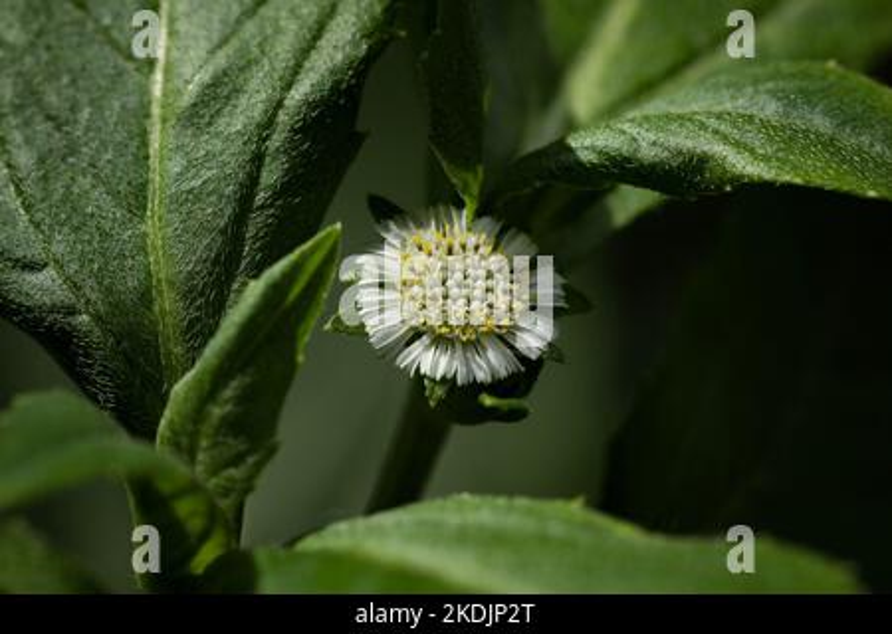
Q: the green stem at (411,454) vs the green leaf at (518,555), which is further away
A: the green stem
